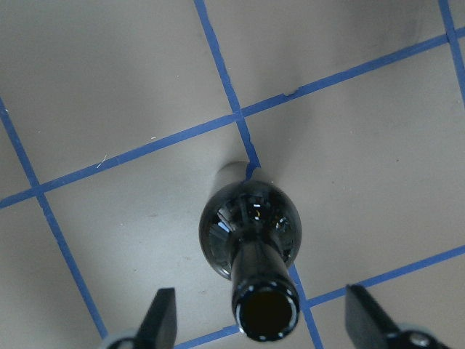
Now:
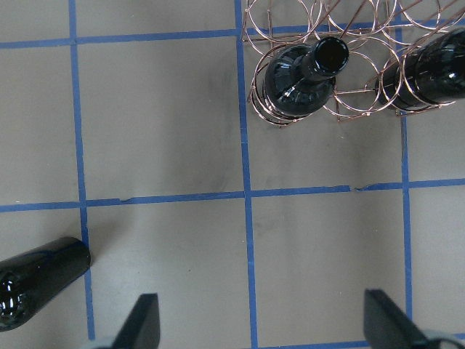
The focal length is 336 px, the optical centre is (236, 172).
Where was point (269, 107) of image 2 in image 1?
out of view
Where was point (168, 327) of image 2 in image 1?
[386, 238]
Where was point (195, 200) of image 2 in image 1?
[383, 65]
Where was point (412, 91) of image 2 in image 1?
out of view
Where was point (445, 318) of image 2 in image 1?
out of view
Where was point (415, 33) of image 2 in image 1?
out of view
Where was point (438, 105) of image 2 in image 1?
out of view
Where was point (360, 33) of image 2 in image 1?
out of view
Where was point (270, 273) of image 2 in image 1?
out of view
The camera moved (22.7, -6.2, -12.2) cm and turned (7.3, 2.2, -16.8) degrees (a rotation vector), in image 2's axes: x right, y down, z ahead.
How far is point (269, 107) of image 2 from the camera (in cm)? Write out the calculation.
Same point in image 1: out of view, so can't triangulate
Depth by eye ≈ 39.5 cm
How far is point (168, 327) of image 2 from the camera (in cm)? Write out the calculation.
Same point in image 1: (386, 238)
Lens distortion: small
Without the rotation = (386, 238) rotated by (-7.3, -2.2, 16.8) degrees = (345, 322)
Parallax in x = 345 − 168 = 177 px
Pixels from centre = 345 − 236 = 109 px
Depth = (focal length × move right − pixels from centre × move ahead) / parallax = (336 × 22.7 − 109 × (-12.2)) / 177 = (7627.2 − (-1329.8)) / 177 = 8957 / 177 = 50.6 cm
